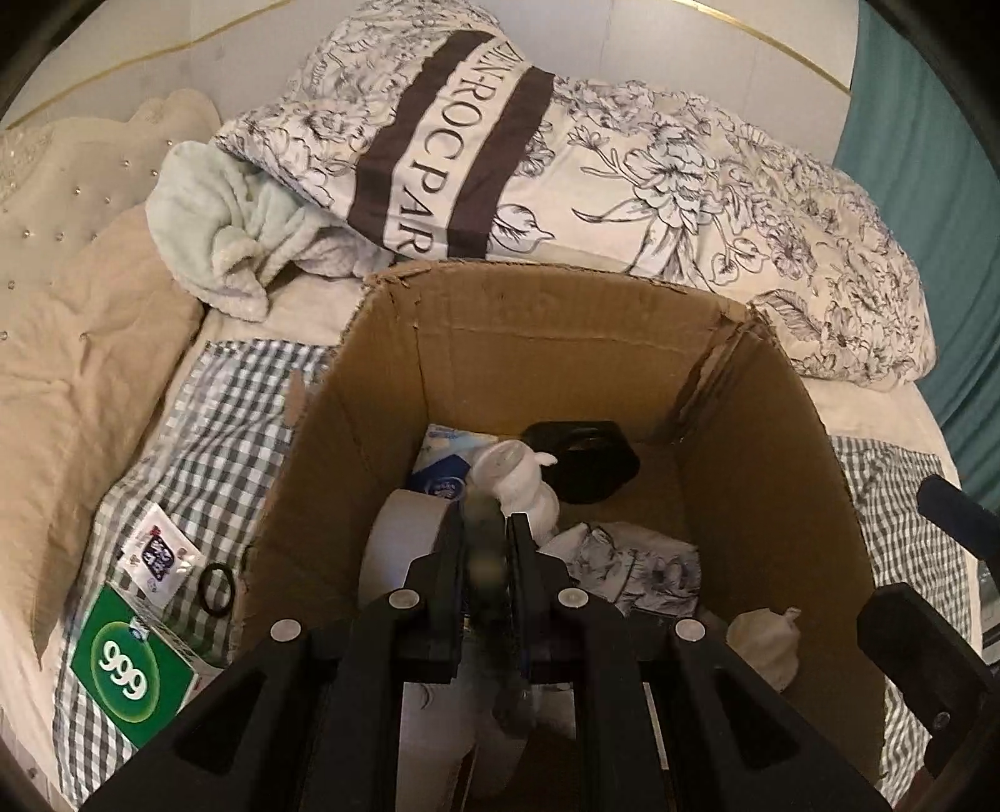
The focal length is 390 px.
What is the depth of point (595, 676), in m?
0.056
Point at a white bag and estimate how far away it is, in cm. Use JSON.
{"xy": [769, 636], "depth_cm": 10.3}
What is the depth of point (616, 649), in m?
0.062
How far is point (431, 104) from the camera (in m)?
0.243
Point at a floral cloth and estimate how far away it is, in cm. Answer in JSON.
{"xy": [644, 563], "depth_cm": 18.6}
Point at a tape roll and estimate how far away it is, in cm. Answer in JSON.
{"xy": [407, 531], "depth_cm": 17.1}
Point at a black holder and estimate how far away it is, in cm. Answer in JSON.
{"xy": [587, 462], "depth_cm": 25.6}
